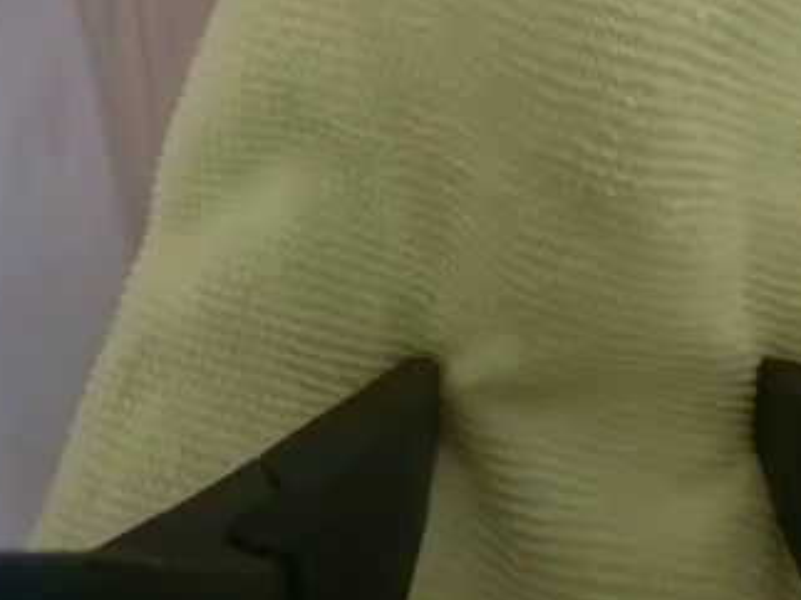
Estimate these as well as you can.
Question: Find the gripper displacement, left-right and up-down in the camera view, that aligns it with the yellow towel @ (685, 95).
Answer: Needs 0.9 cm to the right and 3.9 cm up to point at the yellow towel @ (685, 95).

